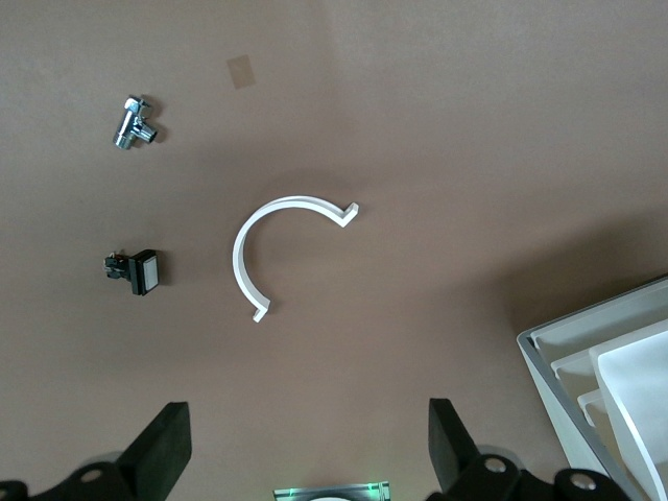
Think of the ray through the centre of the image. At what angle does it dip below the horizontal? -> 68 deg
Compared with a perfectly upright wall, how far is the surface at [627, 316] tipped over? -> 74 deg
